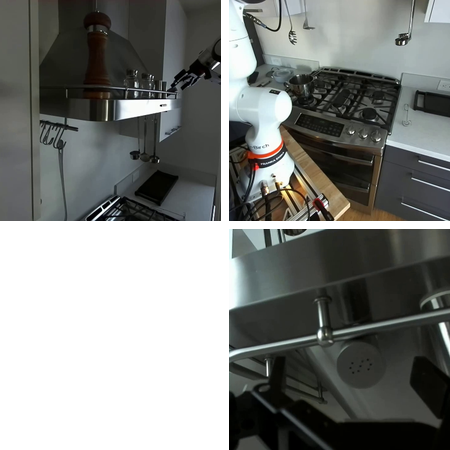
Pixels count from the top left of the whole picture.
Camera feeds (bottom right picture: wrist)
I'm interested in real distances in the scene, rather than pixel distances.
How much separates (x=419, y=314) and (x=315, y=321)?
0.295ft

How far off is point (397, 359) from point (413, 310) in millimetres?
59

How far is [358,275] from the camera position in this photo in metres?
0.167

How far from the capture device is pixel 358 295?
0.620 ft

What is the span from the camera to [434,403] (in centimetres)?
14.4

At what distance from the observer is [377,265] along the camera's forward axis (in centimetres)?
16.6

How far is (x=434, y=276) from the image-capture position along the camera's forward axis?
18.2cm

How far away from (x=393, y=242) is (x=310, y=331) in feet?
0.366

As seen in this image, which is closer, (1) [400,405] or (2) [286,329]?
(2) [286,329]

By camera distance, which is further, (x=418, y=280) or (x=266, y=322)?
(x=266, y=322)

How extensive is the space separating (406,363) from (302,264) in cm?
15.6

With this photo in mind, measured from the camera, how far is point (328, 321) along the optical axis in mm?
178

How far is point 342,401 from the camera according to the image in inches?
10.92

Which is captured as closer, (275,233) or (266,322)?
(266,322)

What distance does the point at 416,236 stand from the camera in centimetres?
16.7

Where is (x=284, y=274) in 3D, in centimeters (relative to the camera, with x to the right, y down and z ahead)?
(-4.1, -4.9, 17.7)

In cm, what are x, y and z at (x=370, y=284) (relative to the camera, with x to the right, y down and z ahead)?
(2.2, -3.9, 17.8)

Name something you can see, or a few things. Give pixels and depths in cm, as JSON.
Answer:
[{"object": "thin rail", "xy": [386, 324], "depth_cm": 17.0}, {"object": "stove fan", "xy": [301, 269], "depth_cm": 17.5}, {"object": "silver salt shaker", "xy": [360, 365], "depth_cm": 18.1}]
